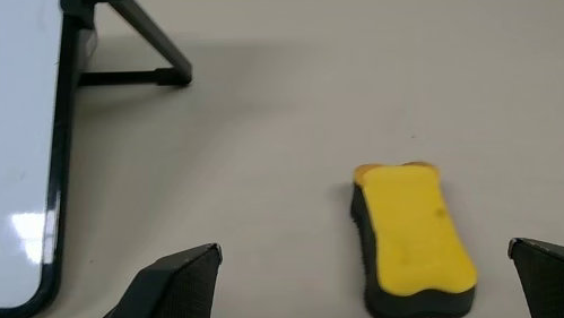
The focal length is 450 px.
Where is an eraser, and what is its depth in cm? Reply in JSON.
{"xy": [414, 242], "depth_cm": 15.9}
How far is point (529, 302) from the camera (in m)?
0.10
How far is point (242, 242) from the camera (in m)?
0.18
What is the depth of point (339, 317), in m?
0.16
